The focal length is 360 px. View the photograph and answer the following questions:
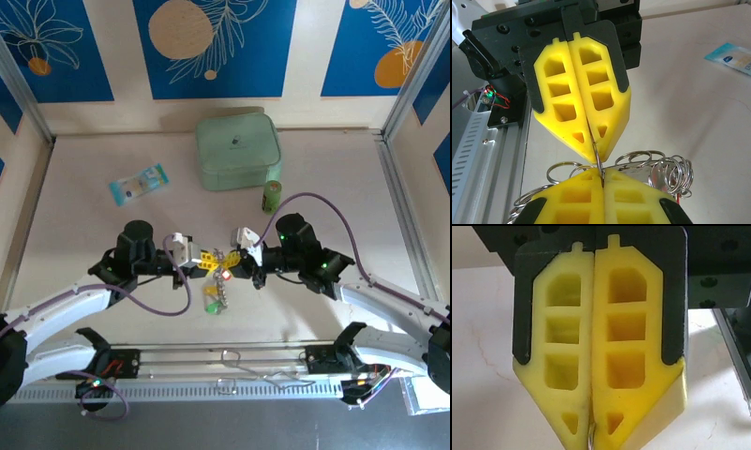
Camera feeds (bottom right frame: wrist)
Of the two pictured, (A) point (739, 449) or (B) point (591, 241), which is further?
(A) point (739, 449)

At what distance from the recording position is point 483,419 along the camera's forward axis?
0.355 m

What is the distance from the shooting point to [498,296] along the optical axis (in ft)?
1.813

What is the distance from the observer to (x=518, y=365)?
0.105 metres

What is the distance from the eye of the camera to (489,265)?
73.7cm

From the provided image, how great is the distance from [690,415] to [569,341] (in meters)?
0.263

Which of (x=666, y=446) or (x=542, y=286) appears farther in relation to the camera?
(x=666, y=446)

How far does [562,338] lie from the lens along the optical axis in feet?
0.358

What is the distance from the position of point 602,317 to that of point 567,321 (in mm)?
11

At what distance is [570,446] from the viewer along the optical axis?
97mm

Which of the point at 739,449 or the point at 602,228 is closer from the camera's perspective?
the point at 602,228

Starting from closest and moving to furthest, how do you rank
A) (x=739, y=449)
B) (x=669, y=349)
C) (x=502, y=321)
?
(x=669, y=349)
(x=739, y=449)
(x=502, y=321)

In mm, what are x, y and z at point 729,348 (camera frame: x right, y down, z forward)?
(148, 12, 417)

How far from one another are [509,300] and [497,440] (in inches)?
10.36

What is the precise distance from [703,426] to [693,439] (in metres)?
0.019

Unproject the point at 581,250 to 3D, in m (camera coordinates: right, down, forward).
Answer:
(-0.006, -0.026, 0.108)

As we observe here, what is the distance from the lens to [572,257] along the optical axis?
10.7 cm

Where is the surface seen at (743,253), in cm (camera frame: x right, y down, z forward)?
(5.2, -3.1, 13.3)

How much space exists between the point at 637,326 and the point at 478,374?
1.142 ft

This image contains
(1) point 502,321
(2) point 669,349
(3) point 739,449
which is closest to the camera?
(2) point 669,349

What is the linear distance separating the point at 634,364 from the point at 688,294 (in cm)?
6.2

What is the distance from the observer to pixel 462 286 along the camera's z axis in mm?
590

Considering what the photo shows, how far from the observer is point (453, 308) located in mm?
535
